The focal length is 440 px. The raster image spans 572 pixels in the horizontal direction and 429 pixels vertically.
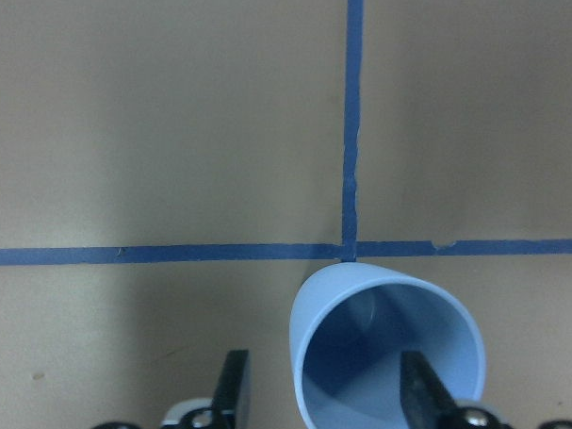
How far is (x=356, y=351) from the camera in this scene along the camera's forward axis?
26.9cm

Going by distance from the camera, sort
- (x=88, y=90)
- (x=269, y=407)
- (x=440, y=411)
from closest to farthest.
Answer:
1. (x=440, y=411)
2. (x=88, y=90)
3. (x=269, y=407)

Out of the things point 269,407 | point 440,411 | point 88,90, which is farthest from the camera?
point 269,407

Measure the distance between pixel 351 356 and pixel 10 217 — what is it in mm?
219

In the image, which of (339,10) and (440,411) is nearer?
(440,411)

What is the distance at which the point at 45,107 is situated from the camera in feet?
0.829

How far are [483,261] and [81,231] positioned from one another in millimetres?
252

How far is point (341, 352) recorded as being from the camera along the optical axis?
0.892ft

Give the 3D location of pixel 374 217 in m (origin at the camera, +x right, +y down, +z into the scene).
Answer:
(0.056, 0.002, 0.274)

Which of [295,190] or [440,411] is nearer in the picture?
[440,411]

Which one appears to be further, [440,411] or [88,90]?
[88,90]

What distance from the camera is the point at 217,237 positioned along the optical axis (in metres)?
0.267

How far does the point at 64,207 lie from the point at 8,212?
0.032m

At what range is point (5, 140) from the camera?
0.828ft

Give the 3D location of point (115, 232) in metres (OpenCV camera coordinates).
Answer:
(-0.102, 0.011, 0.262)

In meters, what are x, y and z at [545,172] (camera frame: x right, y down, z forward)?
(0.168, -0.027, 0.282)

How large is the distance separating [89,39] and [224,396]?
0.723ft

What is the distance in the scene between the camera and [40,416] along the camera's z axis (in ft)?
0.872

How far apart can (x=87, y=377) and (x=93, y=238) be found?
3.39 inches

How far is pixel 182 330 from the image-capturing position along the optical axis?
269 millimetres

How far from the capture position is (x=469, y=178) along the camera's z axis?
278 mm

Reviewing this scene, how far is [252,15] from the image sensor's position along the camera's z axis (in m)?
0.258

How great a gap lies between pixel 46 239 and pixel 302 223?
0.152 meters
